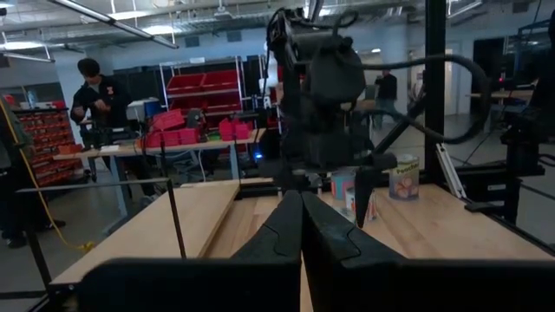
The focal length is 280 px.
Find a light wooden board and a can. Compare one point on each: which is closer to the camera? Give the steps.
Light wooden board: pixel (145, 238), depth ≈ 49.7 cm
Can: pixel (403, 174), depth ≈ 65.0 cm
Comparison: 49.7 < 65.0
Closer: light wooden board
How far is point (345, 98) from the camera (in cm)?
30.3
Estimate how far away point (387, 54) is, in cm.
424.6
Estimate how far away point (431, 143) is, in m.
0.744
